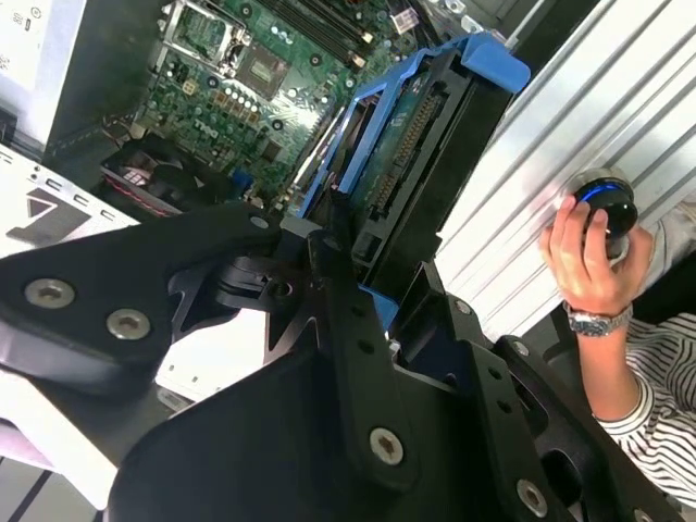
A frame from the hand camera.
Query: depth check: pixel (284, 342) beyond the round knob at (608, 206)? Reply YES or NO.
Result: NO
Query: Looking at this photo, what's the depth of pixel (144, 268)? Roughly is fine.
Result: About 8 centimeters
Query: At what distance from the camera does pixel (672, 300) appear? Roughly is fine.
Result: About 73 centimeters
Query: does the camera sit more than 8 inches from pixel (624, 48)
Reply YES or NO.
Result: YES
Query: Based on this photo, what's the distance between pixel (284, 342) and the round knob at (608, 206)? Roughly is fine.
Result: About 44 centimeters
